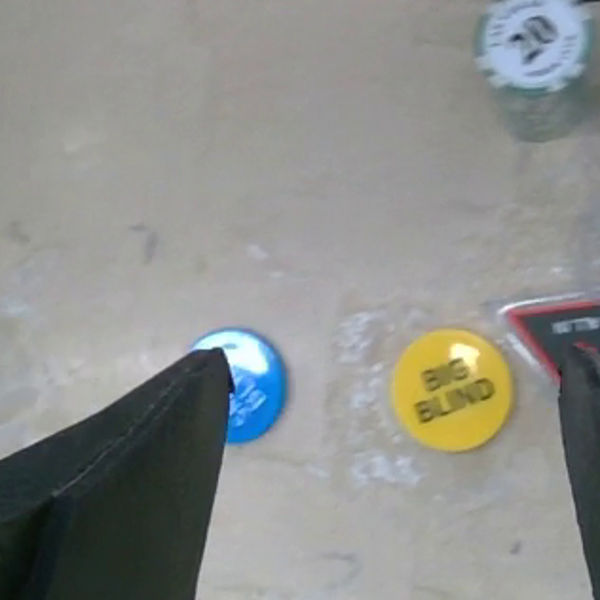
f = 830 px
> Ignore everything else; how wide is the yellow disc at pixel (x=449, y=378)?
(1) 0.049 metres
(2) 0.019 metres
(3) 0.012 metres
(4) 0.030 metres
1
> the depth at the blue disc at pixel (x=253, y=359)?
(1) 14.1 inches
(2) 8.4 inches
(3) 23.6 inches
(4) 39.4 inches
1
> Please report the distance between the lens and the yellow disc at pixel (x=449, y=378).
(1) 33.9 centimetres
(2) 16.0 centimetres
1
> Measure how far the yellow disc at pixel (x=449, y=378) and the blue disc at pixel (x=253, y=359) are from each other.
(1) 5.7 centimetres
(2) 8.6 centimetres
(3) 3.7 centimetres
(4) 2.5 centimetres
2
